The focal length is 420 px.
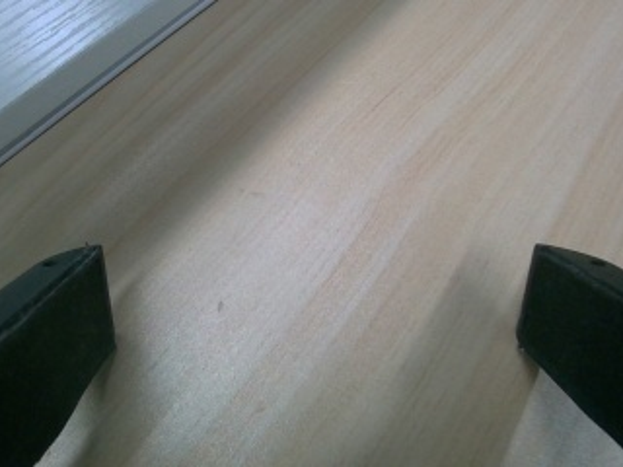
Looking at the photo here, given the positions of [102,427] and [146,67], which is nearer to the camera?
[102,427]

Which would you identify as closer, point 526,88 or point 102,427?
point 102,427

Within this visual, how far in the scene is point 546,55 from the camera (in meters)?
0.146

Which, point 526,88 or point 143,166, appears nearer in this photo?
point 143,166

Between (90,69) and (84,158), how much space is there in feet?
0.106

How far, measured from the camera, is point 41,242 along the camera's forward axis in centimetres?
10.1

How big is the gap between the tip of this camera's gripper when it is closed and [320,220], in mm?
12

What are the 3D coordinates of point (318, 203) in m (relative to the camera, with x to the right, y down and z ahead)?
(0.001, -0.008, 0.113)

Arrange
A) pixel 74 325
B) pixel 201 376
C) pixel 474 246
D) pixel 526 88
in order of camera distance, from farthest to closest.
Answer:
pixel 526 88, pixel 474 246, pixel 201 376, pixel 74 325

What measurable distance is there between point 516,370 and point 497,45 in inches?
4.20

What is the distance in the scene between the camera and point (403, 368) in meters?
0.096

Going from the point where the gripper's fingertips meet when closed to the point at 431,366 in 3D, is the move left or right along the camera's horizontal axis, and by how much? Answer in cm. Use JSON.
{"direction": "right", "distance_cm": 2.7}

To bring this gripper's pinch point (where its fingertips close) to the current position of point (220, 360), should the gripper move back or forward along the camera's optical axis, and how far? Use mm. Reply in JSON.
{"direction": "back", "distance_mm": 21}

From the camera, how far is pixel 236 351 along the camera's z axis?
0.094 m

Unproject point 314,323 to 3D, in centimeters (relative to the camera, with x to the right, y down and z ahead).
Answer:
(0.0, 2.1, 9.9)

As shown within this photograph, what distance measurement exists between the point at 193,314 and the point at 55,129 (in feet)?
0.234

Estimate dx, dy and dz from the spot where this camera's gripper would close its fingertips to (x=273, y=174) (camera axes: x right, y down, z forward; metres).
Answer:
(-0.010, -0.024, 0.002)

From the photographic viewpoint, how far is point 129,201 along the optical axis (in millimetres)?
108

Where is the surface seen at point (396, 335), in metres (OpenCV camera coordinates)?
(0.019, 0.024, 0.099)

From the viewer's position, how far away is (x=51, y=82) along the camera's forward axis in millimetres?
120

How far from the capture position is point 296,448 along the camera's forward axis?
87mm

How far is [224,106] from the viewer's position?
126 millimetres

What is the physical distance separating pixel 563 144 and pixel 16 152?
0.517 feet

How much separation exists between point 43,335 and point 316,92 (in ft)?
0.334

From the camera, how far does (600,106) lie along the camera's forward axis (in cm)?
13.8

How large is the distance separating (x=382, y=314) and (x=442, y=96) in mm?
74

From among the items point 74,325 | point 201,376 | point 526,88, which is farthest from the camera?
point 526,88
